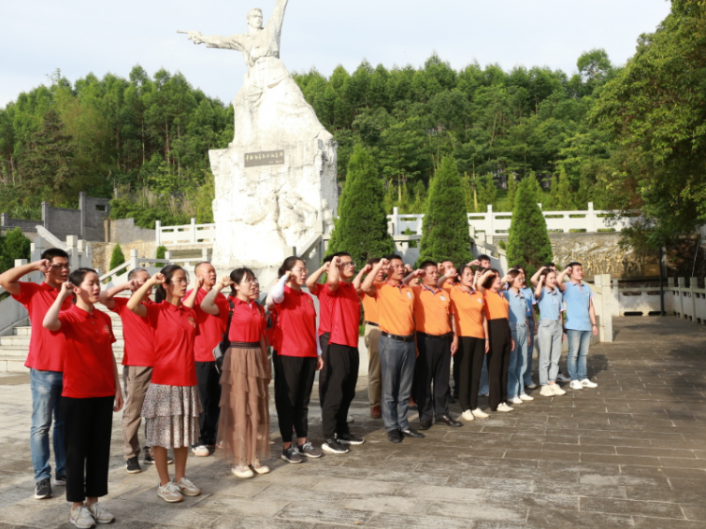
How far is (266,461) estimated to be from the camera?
16.1ft

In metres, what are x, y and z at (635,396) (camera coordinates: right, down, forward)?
(3.03, 1.42, 7.35)

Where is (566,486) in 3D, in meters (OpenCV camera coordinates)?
(1.33, 1.38, 4.26)

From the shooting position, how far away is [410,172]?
123ft

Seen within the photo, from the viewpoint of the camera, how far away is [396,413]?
553 cm

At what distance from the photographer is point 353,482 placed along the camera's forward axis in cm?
437

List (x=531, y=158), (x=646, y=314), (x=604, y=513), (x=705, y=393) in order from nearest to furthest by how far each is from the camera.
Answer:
(x=604, y=513)
(x=705, y=393)
(x=646, y=314)
(x=531, y=158)

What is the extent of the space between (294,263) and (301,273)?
92 mm

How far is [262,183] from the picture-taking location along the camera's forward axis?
1718cm

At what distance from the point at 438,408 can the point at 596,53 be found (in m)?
48.8

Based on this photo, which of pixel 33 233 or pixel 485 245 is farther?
pixel 33 233

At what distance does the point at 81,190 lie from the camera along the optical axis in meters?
40.9

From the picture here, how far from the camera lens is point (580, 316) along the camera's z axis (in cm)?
769

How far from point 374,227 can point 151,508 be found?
35.7 ft

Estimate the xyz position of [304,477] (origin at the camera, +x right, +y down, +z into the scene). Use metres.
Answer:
(-0.33, 1.42, 4.52)

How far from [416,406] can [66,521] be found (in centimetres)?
345

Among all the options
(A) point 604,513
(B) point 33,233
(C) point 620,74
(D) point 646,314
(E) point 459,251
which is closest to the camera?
(A) point 604,513

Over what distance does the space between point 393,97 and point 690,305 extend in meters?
29.9

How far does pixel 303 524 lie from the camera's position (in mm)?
3603

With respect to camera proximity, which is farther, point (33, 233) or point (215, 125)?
point (215, 125)

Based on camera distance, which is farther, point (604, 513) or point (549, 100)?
point (549, 100)

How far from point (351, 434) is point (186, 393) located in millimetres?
2051

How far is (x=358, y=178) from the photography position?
47.9ft
